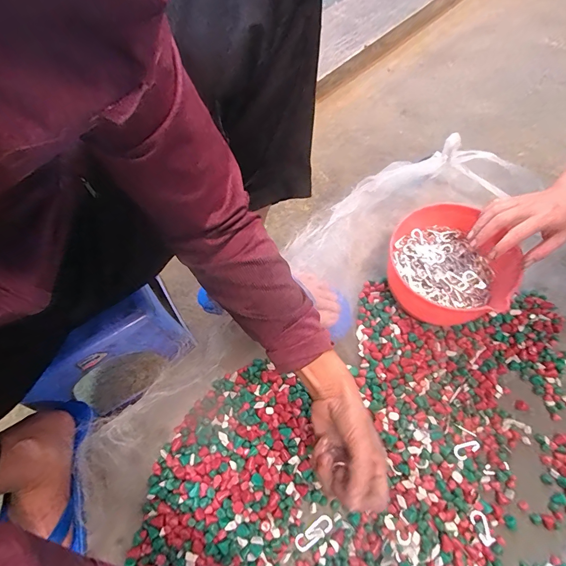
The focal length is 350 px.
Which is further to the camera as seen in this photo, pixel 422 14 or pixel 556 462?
pixel 422 14

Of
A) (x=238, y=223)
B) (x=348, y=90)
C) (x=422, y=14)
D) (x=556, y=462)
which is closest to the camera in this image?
(x=238, y=223)

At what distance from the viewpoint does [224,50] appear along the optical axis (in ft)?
0.938

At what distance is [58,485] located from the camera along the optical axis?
0.427 meters

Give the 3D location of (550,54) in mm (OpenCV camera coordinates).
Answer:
(842, -716, 1117)

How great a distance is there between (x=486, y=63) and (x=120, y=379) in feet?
4.554

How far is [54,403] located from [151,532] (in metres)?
0.233

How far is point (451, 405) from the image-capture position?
496 mm

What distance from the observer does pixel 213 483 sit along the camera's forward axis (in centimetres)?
45.3

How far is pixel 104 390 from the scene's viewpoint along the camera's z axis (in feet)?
2.150

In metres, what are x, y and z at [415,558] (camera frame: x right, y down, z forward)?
(0.160, 0.331, 0.401)

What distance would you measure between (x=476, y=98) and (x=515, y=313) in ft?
2.647

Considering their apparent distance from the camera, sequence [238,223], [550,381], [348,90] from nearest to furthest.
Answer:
[238,223] < [550,381] < [348,90]

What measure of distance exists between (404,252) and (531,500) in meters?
0.385

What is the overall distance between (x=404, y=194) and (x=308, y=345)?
0.459 metres

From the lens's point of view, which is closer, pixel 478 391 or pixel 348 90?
pixel 478 391

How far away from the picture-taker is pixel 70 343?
1.581 feet

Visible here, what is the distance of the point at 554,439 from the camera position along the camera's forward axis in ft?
1.564

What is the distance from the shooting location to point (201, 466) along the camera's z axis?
45.9 centimetres

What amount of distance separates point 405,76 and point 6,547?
51.67 inches

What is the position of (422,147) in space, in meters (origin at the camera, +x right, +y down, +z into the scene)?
(0.373, -0.358, 0.946)

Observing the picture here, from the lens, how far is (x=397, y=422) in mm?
474

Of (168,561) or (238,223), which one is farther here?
(168,561)
